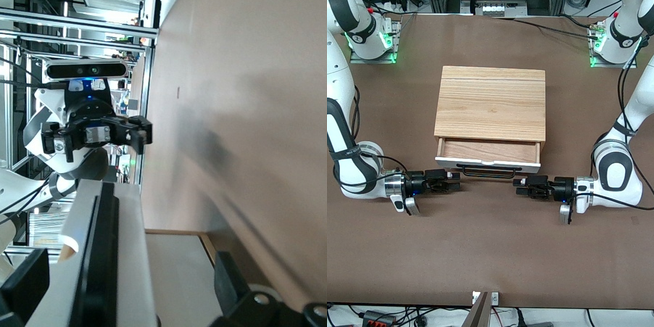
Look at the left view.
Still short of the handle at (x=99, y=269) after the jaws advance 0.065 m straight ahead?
no
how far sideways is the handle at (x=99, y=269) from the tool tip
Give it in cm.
left by 2.6 cm
